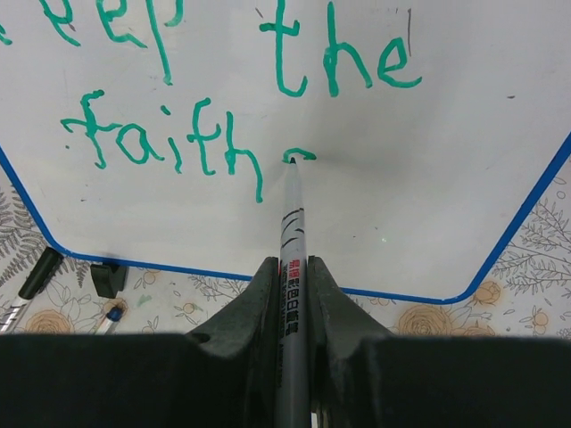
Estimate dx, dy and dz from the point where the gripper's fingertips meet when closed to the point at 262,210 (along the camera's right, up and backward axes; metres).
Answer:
(-0.017, 0.022, -0.082)

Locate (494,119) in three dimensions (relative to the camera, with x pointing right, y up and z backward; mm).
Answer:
(95, 43, -171)

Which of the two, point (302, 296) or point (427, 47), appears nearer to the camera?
point (302, 296)

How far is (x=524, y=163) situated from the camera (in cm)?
18.5

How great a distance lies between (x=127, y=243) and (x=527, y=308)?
0.298 m

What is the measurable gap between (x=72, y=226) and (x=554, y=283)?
352 millimetres

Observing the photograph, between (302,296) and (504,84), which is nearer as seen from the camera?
(302,296)

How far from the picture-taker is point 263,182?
0.705 feet

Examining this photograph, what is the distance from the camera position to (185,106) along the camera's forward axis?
18.8 cm

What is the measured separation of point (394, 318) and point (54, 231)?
9.94 inches

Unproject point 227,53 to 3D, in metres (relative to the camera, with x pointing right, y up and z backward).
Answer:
(-0.025, 0.069, -0.167)

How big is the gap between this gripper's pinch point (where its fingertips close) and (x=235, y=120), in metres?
0.082

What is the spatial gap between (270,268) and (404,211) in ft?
0.387

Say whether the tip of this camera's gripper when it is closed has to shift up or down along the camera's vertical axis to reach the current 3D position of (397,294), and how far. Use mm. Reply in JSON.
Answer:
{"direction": "down", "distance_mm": 38}

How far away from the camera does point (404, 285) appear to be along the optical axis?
0.868 feet

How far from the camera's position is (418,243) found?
233mm

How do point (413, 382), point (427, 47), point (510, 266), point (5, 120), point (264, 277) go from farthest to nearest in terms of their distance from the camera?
point (510, 266) → point (5, 120) → point (427, 47) → point (264, 277) → point (413, 382)

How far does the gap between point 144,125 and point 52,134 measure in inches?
2.16

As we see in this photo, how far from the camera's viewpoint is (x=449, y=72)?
16.0cm

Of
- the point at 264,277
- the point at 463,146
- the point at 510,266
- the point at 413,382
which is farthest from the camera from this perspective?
the point at 510,266

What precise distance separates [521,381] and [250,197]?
19.9 cm

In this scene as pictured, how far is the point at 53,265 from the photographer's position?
0.303 meters

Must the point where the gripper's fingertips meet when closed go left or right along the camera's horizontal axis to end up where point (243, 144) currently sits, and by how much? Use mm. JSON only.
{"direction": "left", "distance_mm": 25}

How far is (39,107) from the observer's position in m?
0.198

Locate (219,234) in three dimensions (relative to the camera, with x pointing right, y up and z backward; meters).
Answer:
(-0.042, -0.014, -0.251)

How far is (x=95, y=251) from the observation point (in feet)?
0.918

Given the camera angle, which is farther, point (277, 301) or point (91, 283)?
point (91, 283)
